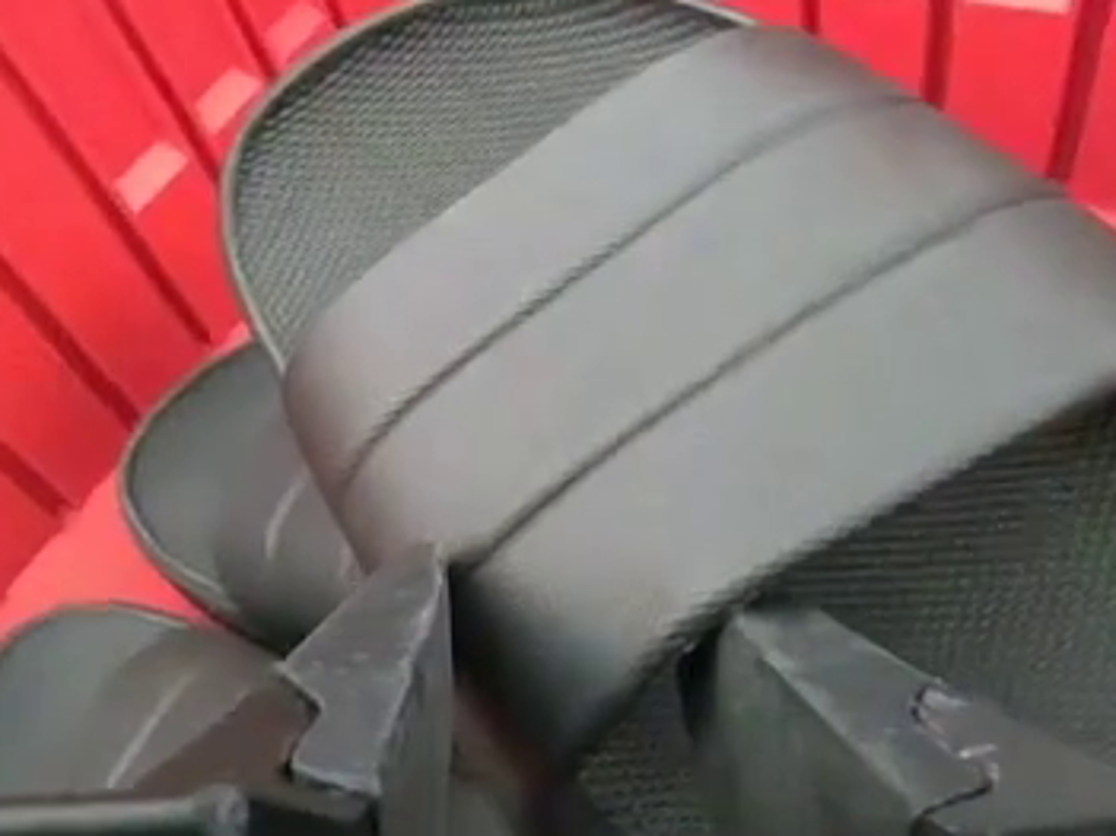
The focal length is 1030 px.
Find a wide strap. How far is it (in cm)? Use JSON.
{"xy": [758, 303], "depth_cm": 10.9}
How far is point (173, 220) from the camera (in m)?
0.286
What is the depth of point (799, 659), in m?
0.078
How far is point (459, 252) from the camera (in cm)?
12.7
